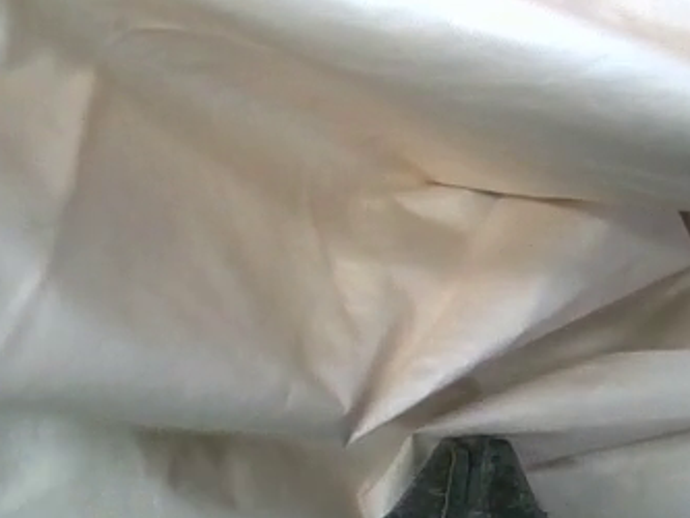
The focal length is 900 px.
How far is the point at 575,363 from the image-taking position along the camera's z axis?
0.13 meters

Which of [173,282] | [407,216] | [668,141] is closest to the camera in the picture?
[668,141]

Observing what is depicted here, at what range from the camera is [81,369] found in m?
0.10

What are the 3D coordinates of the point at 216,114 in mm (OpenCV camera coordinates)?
(-15, -17, 115)

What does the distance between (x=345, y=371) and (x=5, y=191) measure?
46 mm

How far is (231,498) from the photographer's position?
0.13 meters

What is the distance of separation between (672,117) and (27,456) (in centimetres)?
9.3

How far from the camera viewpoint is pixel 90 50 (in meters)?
0.11

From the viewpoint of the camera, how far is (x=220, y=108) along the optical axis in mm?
114

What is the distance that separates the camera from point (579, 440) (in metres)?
0.13

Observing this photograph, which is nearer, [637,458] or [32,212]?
[32,212]

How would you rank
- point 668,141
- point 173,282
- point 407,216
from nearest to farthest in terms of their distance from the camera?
1. point 668,141
2. point 173,282
3. point 407,216

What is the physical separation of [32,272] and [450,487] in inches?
2.18

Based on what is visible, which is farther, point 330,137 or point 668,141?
point 330,137

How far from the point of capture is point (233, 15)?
0.10 m

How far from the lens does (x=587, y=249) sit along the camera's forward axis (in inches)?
4.95

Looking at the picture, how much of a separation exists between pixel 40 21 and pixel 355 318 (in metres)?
0.05

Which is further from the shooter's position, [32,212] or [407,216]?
[407,216]

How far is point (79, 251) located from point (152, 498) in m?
0.04

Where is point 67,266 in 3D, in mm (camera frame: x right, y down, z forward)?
(-29, 1, 104)

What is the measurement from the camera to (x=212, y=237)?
11.6 cm

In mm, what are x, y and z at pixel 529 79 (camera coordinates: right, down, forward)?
(18, -17, 86)
